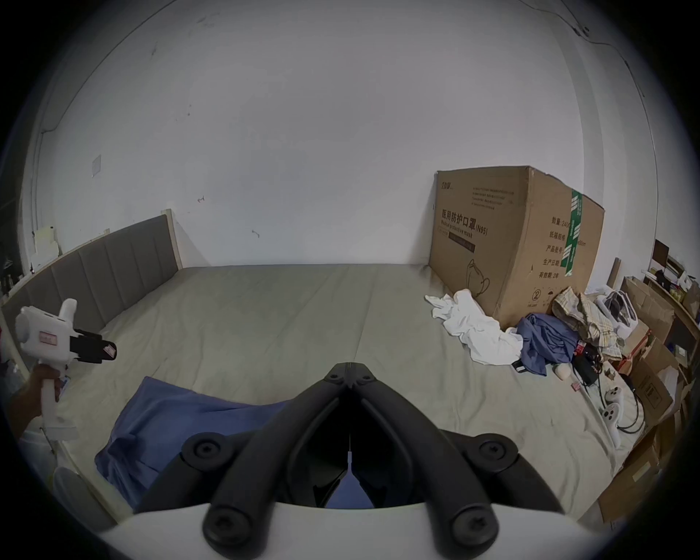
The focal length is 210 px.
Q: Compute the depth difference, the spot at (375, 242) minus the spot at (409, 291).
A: 26.2 centimetres
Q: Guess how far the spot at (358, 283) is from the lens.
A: 84.9 centimetres
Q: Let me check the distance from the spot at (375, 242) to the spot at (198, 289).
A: 89.1 centimetres
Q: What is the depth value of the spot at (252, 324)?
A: 57.6 centimetres
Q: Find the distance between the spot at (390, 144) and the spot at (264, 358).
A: 100.0 centimetres
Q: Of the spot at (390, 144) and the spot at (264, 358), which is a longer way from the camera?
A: The spot at (390, 144)
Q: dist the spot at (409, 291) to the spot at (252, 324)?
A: 57.3 centimetres
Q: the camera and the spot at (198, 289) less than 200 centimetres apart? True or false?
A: True
